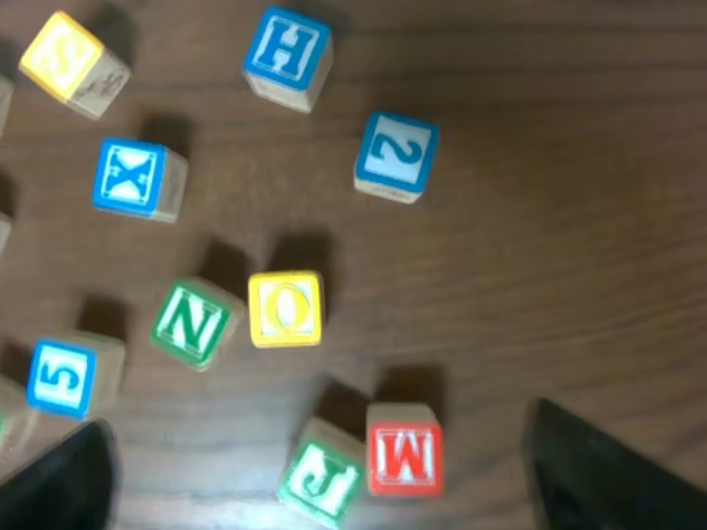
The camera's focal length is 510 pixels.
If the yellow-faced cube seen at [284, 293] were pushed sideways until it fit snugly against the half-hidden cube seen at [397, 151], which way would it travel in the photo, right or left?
right
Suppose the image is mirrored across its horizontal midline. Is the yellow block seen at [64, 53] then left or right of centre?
left
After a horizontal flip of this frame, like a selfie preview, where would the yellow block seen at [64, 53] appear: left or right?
right
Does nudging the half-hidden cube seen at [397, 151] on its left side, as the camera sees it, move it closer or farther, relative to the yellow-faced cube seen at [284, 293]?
farther
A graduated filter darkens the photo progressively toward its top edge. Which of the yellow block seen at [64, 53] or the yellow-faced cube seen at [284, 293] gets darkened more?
the yellow block
